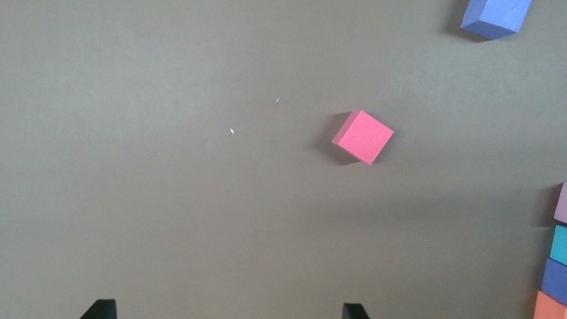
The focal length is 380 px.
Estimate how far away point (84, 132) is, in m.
0.638
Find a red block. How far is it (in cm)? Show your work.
Location: (363, 136)
Edges: (350, 154), (374, 118)
Size in the image = sqrt((374 - 350)^2 + (154 - 118)^2) = 43 px
Real size: about 6.3 cm
Depth = focal length * real size / size in the image = 380 * 6.3 / 43 = 55.7 cm
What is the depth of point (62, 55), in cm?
61.9
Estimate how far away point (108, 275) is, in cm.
67.7
